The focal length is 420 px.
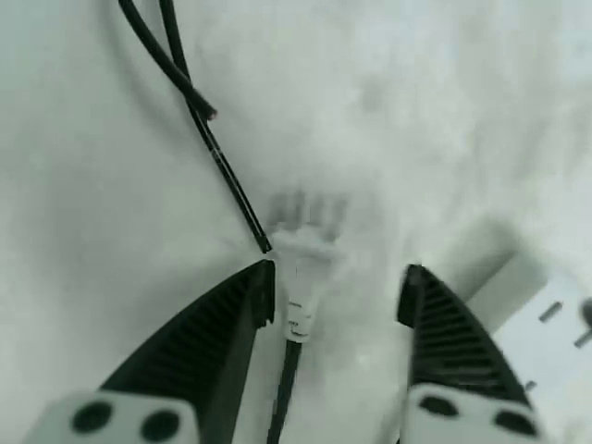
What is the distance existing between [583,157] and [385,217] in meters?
0.07

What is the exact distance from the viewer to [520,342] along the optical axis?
5.52 inches

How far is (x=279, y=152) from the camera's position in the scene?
0.15m

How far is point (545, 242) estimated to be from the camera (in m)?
0.14

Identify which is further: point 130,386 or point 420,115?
point 420,115

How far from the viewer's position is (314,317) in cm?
16.4

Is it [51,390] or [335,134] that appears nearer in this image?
[335,134]

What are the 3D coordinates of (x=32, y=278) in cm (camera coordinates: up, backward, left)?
(-2.8, -18.9, 11.5)

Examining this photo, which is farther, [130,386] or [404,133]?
[404,133]

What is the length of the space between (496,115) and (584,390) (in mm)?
107

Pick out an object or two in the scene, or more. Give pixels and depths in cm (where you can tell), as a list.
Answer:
- white two-prong plug (301, 264): 15.9 cm
- white outlet block (532, 300)

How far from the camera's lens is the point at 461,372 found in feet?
0.28

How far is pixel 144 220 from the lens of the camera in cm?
17.0

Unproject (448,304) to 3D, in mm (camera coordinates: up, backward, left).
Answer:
(-23, -108, -40)

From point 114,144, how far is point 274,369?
0.366ft

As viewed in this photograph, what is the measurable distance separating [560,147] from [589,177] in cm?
1.4

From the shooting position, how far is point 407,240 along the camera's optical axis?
0.15 m

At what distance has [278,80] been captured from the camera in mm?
148
